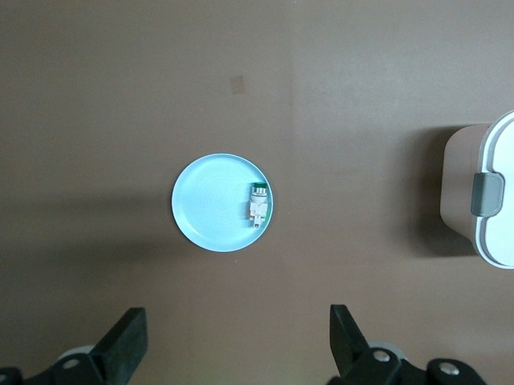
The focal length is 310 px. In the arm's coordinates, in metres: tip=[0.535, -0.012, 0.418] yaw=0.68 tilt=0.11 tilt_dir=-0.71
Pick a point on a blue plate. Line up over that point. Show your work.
Blue plate: pixel (213, 188)
Where the gripper would land: (249, 184)
Offset right in the picture ~ -0.067 m
Offset up in the picture ~ -0.005 m
Picture right, in the arm's axes = (cos(yaw), sin(yaw)) = (cos(0.68), sin(0.68)) = (0.778, 0.629)
Picture up, in the arm's axes = (-sin(yaw), cos(yaw)) = (-0.629, 0.778)
Move = offset right * picture right + offset up * picture up = -0.067 * (0.778, 0.629) + (-0.005) * (-0.629, 0.778) = (-0.049, -0.046) m
Target = tip + move = (0.535, -0.012) + (-0.049, -0.046) = (0.486, -0.058) m
Length of the move = sqrt((-0.049)**2 + (-0.046)**2) = 0.067 m
Lined up before the move (within 0.02 m)? 0.067 >= 0.02, so no
